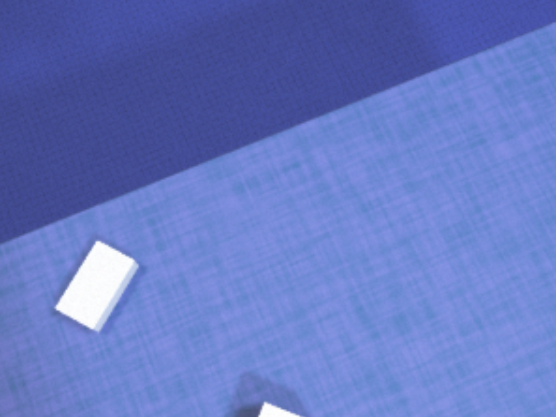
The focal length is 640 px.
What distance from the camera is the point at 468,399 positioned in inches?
17.46

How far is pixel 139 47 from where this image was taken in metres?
1.406

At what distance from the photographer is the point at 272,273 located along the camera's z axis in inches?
18.51

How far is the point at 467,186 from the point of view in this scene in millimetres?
492

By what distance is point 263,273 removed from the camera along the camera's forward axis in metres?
0.470

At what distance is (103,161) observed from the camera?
1.325 metres
